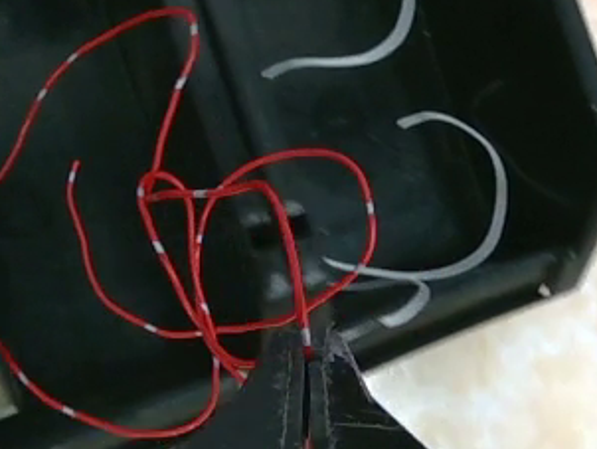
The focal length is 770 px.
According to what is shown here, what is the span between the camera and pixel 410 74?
30.9 centimetres

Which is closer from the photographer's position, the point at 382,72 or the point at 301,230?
the point at 301,230

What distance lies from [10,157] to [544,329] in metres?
0.219

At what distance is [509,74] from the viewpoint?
277 mm

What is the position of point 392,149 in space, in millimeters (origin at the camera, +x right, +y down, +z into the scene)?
(37, -29, 304)

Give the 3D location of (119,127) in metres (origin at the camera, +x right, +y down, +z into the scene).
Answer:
(-0.063, -0.034, 0.273)

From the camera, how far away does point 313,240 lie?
212mm

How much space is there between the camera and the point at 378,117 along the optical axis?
0.304 meters

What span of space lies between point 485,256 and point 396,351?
51mm

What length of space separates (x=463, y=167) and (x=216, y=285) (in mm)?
121

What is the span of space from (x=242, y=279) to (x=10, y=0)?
0.134 metres

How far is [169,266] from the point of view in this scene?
0.868 ft

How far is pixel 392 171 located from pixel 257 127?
10.5 cm

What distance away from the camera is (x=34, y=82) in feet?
0.875

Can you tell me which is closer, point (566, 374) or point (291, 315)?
point (291, 315)

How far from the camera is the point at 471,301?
0.862 ft

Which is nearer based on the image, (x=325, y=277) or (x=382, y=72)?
(x=325, y=277)

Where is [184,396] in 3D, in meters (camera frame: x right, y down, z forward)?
(-0.034, 0.051, 0.229)

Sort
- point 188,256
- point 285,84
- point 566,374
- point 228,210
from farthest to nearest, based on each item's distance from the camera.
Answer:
1. point 566,374
2. point 285,84
3. point 188,256
4. point 228,210

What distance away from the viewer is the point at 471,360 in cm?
31.0

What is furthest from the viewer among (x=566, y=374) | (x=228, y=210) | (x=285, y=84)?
(x=566, y=374)

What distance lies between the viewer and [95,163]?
26.9 centimetres
